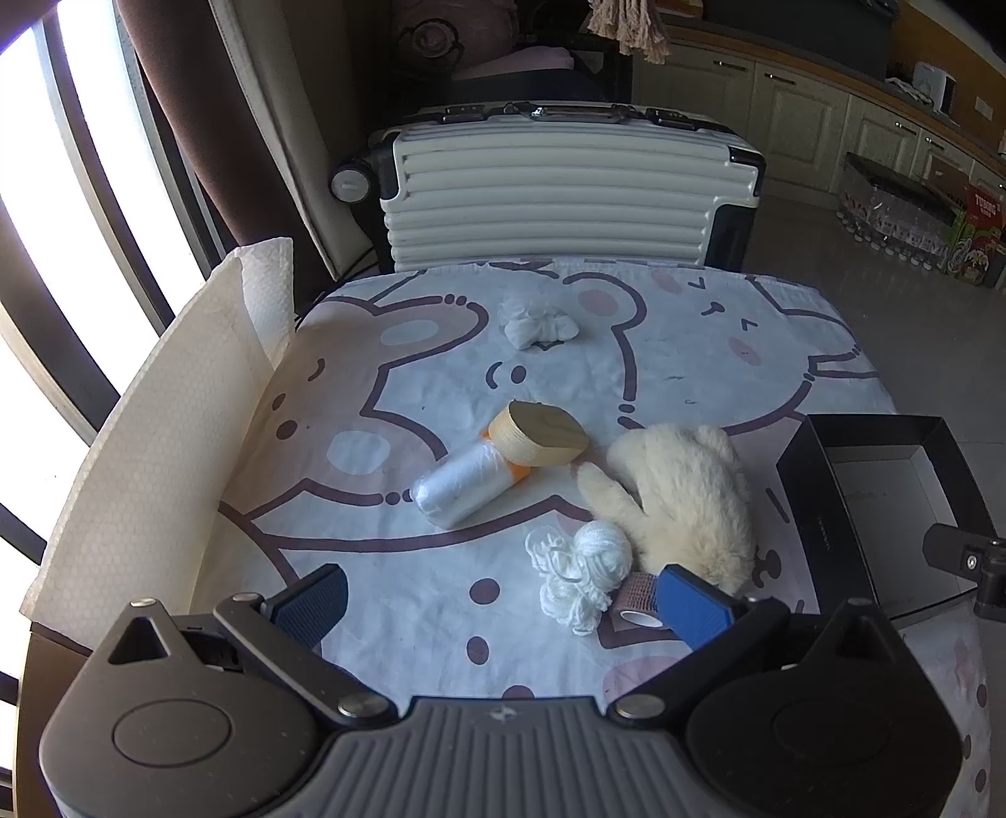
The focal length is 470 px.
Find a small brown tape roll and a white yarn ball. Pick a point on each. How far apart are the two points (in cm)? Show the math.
Small brown tape roll: at (639, 606), depth ≈ 27.3 cm
White yarn ball: at (594, 564), depth ≈ 28.4 cm
Difference across the image ≈ 3.7 cm
Depth difference = 28.4 - 27.3 = 1.1 cm
Distance = √(difference across the image² + depth difference²) = √(3.7² + 1.1²) = 3.9 cm
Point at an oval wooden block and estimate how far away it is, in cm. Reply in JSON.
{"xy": [541, 435], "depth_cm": 33.2}
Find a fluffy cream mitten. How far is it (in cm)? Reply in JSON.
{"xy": [686, 498], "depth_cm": 28.1}
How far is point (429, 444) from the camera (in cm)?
40.8
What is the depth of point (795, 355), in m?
0.456
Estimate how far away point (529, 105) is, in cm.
45.8
